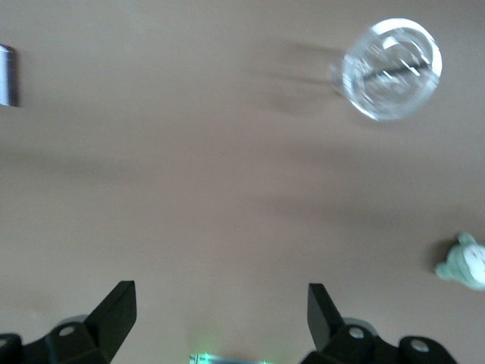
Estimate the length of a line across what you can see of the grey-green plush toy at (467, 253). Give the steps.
Physical size ≈ 8.5 cm
Edge pixels: (458, 282), (473, 237)
Size in the image = √((473 - 458)² + (282 - 237)²) = 47 px
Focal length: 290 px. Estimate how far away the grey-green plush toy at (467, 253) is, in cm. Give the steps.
Distance from the camera = focal length × physical size / size in the image = 290 × 8.5 / 47 = 52.4 cm
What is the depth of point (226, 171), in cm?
49.7
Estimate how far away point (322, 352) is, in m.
0.09
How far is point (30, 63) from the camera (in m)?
0.44
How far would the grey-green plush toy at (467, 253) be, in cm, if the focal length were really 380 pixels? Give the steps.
Distance from the camera = focal length × physical size / size in the image = 380 × 8.5 / 47 = 68.7 cm
